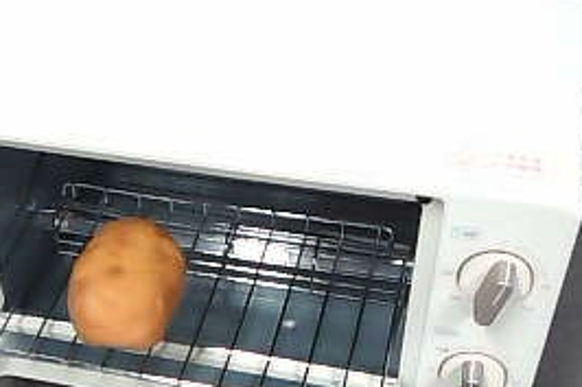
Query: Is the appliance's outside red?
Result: No, it's white.
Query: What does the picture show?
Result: A rounded orange-brown item, likely a potato, sits on or just above the wire rack of an open white toaster oven.
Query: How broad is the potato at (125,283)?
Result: Around 63 mm
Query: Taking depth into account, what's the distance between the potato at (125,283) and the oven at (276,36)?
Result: Around 170 mm
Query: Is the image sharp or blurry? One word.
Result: Blurry
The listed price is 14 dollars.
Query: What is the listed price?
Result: The listed price is 14 dollars.
